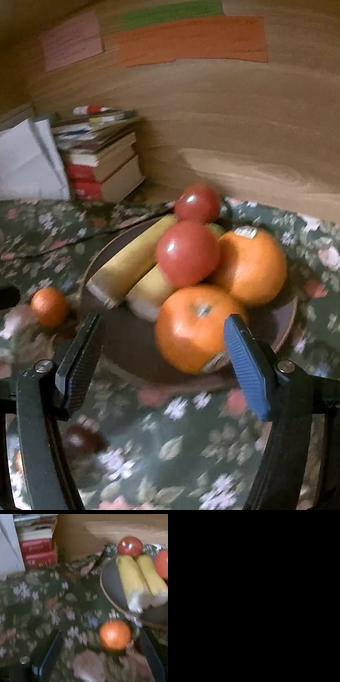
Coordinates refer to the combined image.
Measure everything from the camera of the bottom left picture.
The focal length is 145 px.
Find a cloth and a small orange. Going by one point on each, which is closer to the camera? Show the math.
Cloth: at (31, 602), depth ≈ 20.6 cm
Small orange: at (115, 635), depth ≈ 15.2 cm
Depths: 15.2 < 20.6
Closer to the camera: small orange
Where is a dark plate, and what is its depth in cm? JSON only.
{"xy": [114, 586], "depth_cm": 23.6}
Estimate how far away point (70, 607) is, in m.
0.21
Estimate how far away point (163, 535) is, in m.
0.40
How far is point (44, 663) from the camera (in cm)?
7.1
